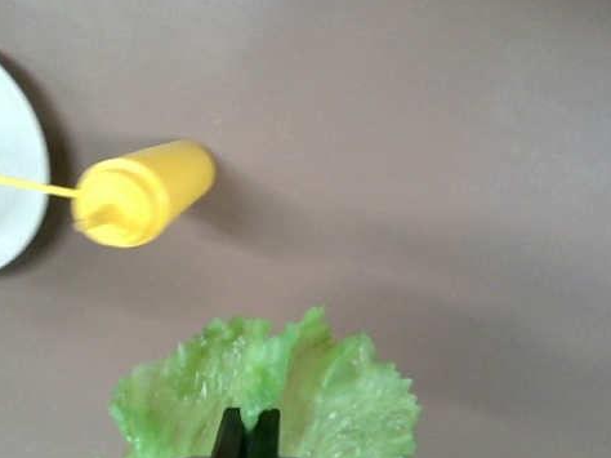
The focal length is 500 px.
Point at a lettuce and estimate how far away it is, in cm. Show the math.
Pixel: (348, 409)
Opposite edges: (112, 399), (414, 398)
Size in pixels = √((414 − 112)² + (399 − 398)²) = 302 px
Physical size ≈ 10.7 cm
Depth = focal length × physical size ÷ size in pixels = 500 × 10.7 ÷ 302 = 17.7 cm
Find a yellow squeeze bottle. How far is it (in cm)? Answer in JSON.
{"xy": [126, 196], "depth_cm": 25.0}
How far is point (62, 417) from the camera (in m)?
0.469
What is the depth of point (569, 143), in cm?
37.0
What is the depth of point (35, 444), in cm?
48.0
